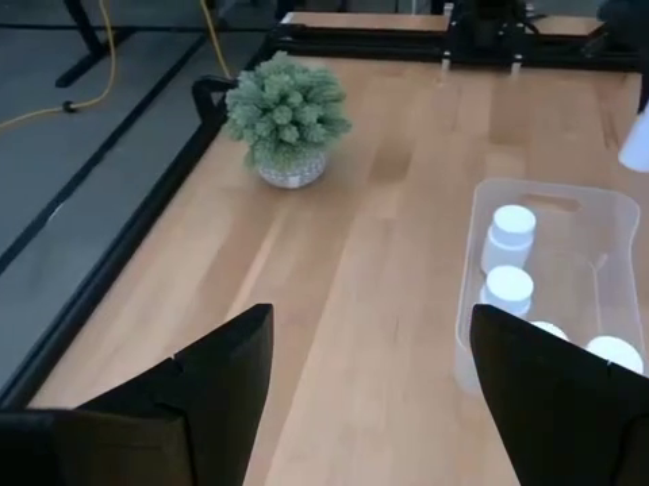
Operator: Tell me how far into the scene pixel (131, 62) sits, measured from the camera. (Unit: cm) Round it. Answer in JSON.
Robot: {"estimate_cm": 306}
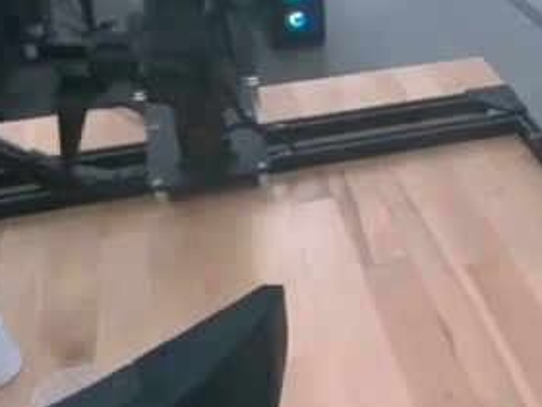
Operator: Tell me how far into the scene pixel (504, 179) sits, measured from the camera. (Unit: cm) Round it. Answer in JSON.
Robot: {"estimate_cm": 66}
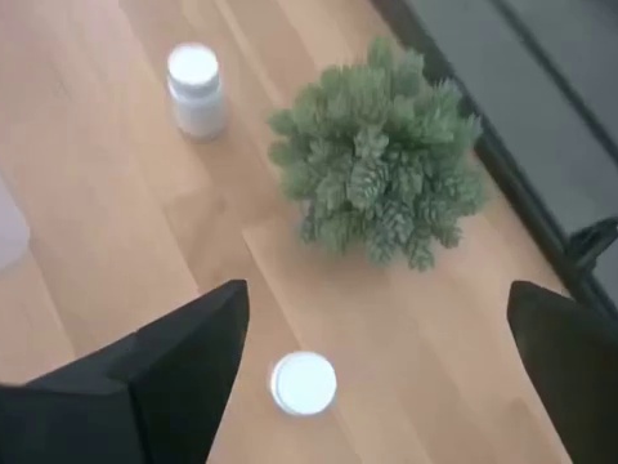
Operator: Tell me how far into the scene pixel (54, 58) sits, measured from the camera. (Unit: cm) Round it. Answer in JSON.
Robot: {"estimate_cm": 36}
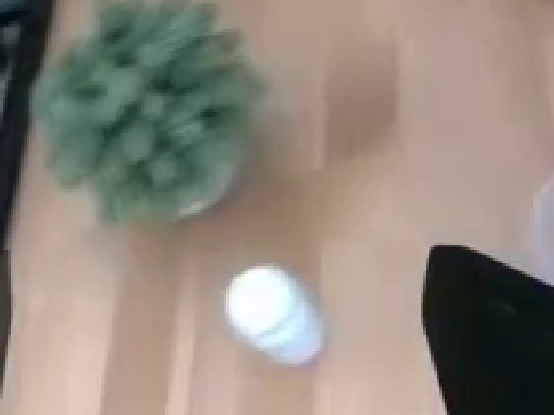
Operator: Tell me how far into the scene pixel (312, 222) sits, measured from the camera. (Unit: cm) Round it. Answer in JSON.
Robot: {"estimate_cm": 59}
